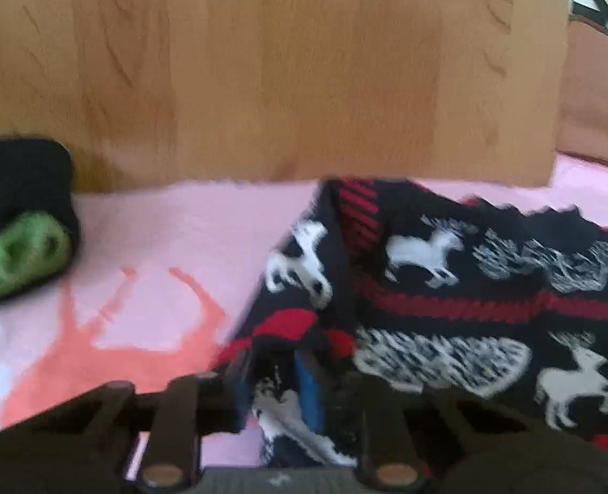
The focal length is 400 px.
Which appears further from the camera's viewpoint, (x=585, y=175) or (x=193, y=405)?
(x=585, y=175)

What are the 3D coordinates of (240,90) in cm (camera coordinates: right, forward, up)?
(-5.8, 34.9, 14.7)

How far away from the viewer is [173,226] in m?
0.30

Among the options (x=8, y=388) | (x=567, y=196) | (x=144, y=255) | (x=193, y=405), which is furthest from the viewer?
(x=567, y=196)

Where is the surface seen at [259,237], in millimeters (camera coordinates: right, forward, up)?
(-33, 296, 7)

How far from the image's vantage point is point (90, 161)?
0.36 meters

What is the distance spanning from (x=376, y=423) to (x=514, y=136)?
1.427 feet

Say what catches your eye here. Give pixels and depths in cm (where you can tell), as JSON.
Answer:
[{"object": "dark knitted sweater", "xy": [482, 293]}, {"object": "pink bedsheet", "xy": [142, 245], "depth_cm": 27.8}, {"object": "wooden headboard", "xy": [227, 43], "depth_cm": 32.1}]

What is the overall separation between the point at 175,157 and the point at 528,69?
0.40 m

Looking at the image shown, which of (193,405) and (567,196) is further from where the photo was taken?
(567,196)

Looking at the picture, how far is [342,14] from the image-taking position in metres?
0.32

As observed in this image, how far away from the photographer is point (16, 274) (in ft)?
0.65

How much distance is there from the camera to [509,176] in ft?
1.41

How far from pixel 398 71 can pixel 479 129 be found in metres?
0.12

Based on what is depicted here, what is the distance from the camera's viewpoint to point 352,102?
1.219 ft

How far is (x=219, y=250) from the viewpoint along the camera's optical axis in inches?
10.99

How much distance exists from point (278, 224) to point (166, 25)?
20.7 centimetres

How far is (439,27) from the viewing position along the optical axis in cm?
33.5
